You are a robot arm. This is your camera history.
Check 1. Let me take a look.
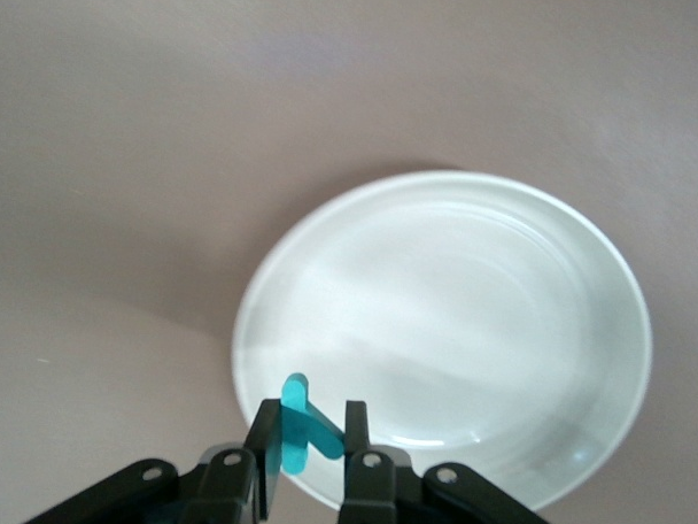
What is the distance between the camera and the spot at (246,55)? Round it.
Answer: Approx. 8 inches.
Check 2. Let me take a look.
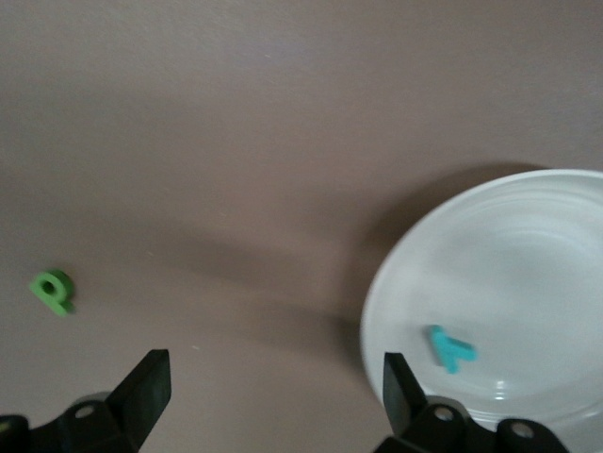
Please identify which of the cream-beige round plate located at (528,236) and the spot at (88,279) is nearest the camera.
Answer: The cream-beige round plate located at (528,236).
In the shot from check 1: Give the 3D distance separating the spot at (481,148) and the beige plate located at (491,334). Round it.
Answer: Approx. 4 inches.
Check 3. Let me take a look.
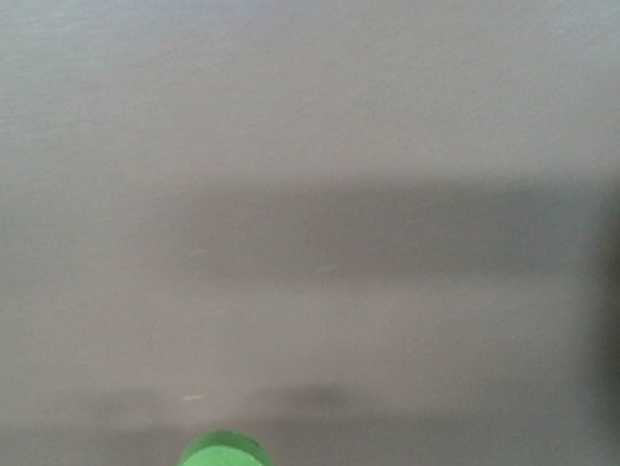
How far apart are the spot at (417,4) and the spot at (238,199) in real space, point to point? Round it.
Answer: Approx. 3 inches.
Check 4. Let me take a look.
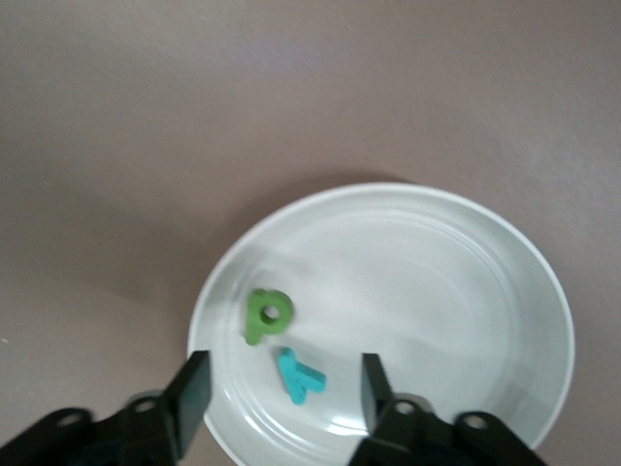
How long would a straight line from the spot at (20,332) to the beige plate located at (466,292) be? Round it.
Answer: Approx. 10 inches.
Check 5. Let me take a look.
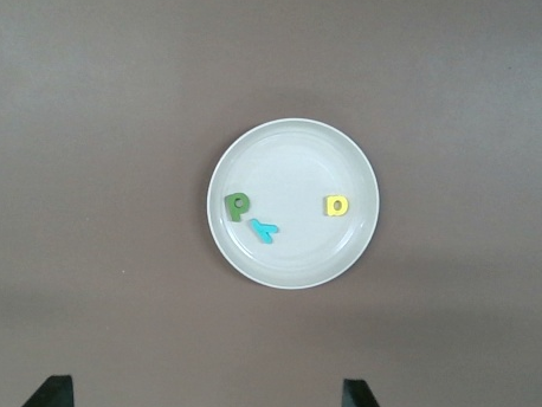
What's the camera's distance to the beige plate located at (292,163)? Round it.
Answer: Approx. 21 inches.
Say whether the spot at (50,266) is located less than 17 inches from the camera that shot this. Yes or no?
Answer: No.
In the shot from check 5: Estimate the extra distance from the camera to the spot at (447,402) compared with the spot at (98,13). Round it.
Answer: Approx. 4 inches.
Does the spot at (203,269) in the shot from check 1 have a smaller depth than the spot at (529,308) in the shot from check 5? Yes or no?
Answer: Yes.
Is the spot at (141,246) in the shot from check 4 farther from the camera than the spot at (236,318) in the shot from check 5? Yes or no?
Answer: No.
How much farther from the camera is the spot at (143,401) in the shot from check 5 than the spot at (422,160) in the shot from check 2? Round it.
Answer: 14 inches.
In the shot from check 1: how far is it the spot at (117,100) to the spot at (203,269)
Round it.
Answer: Approx. 4 inches.
